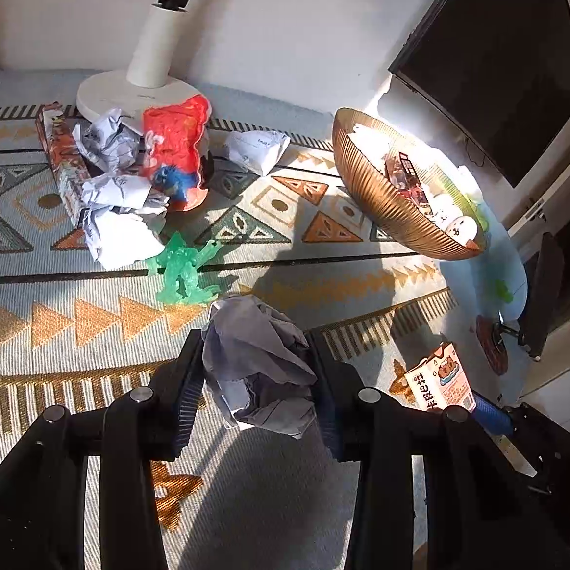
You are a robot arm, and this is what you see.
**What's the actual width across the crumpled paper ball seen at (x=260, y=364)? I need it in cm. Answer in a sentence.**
A grasp on the crumpled paper ball seen at (x=260, y=364) requires a jaw opening of about 4 cm.

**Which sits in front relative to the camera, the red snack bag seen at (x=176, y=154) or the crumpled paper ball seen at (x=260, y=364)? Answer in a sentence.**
Between the red snack bag seen at (x=176, y=154) and the crumpled paper ball seen at (x=260, y=364), the one closer to the camera is the crumpled paper ball.

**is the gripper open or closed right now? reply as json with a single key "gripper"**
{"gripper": "open"}

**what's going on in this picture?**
a black robot gripper is reaching over a patterned cloth strewn with crumpled paper, a green toy figure and colourful packaging, with a ribbed bowl of items and a second gripper off to the right.

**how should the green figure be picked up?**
gently, by its middle

